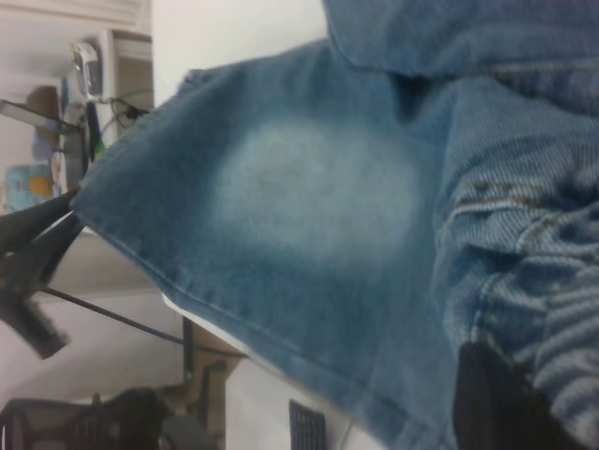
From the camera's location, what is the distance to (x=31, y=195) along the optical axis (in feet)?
8.543

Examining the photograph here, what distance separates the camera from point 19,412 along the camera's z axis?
8.273 feet

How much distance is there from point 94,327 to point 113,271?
41.9 cm

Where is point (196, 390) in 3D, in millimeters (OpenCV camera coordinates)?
(-521, 837, 3003)

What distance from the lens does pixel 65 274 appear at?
3.154 meters

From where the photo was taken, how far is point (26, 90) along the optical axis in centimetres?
249.3

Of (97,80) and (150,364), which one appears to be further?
(150,364)

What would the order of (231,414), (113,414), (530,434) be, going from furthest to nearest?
(113,414)
(231,414)
(530,434)

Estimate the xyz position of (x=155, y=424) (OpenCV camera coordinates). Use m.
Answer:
(-0.595, 0.824, 2.448)

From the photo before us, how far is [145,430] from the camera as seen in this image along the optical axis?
240.2 cm

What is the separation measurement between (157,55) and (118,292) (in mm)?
2362

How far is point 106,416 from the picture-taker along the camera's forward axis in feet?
8.295

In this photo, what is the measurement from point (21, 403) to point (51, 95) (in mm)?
1354

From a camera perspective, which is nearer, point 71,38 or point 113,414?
point 71,38

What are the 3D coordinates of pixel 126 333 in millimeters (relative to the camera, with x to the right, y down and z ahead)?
(-889, 539, 3021)

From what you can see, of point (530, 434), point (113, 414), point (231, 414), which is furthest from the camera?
point (113, 414)

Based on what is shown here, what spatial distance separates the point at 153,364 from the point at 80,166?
4.755 ft

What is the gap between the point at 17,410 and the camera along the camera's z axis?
8.261 feet

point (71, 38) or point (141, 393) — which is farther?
point (141, 393)

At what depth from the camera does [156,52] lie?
2.796 ft

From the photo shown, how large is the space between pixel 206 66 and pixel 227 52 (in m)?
0.066

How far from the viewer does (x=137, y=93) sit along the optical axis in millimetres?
1723

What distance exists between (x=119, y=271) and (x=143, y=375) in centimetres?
61.4
